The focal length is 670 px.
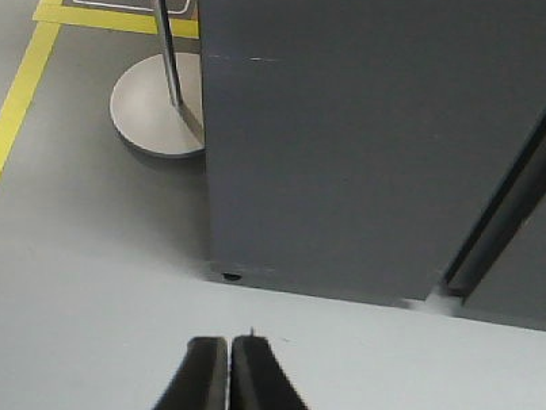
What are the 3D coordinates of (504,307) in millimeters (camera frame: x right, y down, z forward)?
(375, 169, 1116)

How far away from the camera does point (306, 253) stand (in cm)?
104.3

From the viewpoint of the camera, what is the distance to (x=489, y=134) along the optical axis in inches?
30.16

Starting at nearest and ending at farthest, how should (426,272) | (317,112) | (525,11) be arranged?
1. (525,11)
2. (317,112)
3. (426,272)

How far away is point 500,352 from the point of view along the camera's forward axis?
113.8cm

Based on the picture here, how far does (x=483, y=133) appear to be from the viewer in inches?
30.14

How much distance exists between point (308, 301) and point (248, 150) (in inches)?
16.39

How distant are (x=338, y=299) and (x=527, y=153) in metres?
0.464

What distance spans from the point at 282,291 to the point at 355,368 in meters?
0.181

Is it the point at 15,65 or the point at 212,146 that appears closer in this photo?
the point at 212,146

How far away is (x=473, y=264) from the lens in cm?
105.5

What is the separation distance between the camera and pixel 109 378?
1.077m

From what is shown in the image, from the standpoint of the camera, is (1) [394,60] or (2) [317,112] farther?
(2) [317,112]

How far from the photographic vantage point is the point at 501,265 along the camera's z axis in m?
1.000

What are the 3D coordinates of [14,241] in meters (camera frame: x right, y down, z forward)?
(-0.478, 0.068, 1.208)

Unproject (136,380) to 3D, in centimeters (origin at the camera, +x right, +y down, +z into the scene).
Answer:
(-22.5, 29.1, 108.1)

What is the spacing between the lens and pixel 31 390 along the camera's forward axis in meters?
1.059

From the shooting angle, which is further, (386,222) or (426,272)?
(426,272)

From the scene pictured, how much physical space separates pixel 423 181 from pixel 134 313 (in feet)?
1.835

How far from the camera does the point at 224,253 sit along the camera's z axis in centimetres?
107.9

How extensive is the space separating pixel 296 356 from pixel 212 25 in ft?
2.060

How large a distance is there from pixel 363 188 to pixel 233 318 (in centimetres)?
39.1

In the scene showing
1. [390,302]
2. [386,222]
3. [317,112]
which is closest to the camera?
[317,112]
